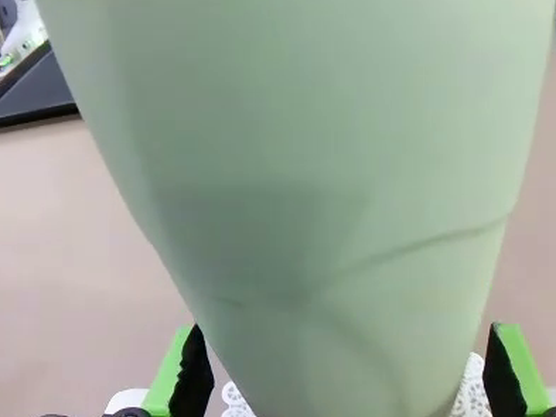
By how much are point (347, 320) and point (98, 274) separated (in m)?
0.200

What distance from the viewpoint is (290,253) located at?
0.070 m

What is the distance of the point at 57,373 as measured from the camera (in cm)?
20.6

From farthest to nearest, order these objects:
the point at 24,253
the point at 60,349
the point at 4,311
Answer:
the point at 24,253
the point at 4,311
the point at 60,349

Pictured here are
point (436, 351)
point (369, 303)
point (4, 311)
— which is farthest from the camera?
point (4, 311)

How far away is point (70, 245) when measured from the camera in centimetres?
27.5

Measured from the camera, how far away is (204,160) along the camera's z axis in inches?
2.41

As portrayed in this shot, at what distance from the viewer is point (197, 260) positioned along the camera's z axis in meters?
0.078

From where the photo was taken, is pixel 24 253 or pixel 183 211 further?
pixel 24 253

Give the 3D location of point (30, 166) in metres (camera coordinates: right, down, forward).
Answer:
(-0.188, -0.030, 0.356)

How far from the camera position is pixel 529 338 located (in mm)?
175

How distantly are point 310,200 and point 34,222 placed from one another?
0.934 ft

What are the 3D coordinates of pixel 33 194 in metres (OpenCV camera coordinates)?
(-0.168, -0.008, 0.324)

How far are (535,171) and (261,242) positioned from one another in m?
0.228

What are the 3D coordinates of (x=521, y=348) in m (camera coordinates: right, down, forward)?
(0.060, 0.036, 0.114)

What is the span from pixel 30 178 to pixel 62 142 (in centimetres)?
4.7

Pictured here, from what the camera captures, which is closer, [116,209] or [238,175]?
[238,175]

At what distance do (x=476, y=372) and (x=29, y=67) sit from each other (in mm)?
558

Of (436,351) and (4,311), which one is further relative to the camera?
(4,311)

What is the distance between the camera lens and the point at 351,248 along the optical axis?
6.8 centimetres

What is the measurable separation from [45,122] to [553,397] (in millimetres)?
429

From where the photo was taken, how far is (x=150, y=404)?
0.347 feet

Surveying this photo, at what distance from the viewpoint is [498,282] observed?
20.0 centimetres
